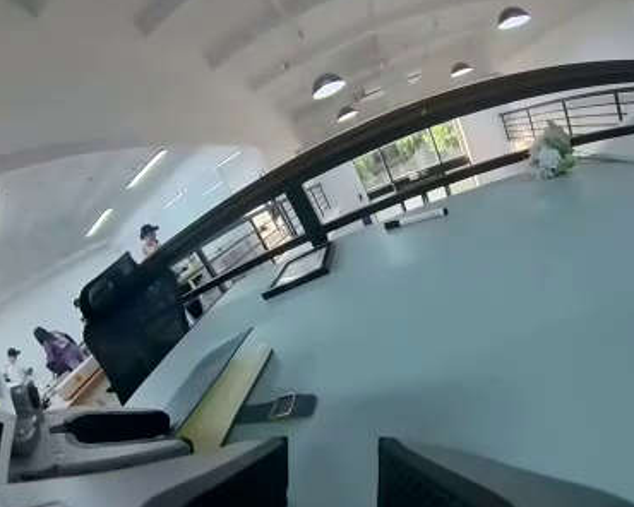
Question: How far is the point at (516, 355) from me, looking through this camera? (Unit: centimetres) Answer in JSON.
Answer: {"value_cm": 14.1}

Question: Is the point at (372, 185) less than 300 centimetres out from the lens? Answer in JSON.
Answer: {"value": false}

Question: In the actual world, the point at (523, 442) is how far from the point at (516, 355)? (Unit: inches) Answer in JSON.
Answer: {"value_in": 2.7}

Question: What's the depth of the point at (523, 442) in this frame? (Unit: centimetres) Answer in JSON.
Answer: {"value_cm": 8.7}

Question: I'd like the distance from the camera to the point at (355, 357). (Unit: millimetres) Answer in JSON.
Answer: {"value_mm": 229}

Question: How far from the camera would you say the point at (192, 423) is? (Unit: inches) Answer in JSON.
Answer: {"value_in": 8.9}

